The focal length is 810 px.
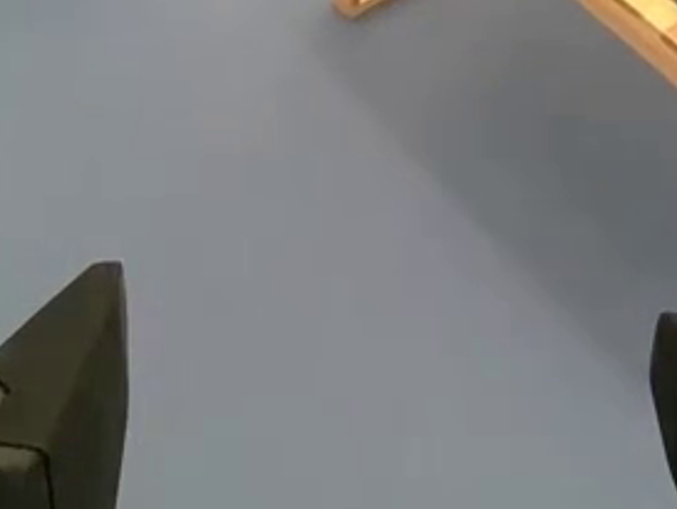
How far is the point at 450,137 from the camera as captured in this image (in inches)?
19.42

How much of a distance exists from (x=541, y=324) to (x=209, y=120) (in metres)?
0.23

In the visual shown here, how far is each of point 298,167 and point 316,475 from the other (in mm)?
180

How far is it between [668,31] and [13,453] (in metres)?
0.31

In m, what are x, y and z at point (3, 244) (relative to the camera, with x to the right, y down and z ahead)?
(-0.184, -0.006, 0.450)

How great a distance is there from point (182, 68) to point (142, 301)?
16.3cm

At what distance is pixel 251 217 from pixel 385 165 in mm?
87

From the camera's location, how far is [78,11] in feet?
1.75

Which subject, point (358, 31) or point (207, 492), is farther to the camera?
point (358, 31)

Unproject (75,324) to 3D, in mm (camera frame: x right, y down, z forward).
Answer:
(-29, 8, 90)

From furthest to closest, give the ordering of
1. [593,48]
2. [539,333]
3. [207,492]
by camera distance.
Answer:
[593,48] > [539,333] > [207,492]

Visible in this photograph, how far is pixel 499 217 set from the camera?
46.7 centimetres

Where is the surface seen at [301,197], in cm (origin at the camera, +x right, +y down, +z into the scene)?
(-2.1, -3.4, 47.0)

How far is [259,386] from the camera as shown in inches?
16.35

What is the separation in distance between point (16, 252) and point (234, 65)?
0.577 ft

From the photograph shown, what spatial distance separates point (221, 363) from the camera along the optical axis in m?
0.42

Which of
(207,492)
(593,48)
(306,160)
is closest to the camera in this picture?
(207,492)

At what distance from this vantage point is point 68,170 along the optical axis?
0.47m

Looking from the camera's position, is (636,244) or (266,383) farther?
(636,244)

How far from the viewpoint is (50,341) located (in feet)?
0.28

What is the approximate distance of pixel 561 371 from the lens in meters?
0.42

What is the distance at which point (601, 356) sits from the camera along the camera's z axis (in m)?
0.43
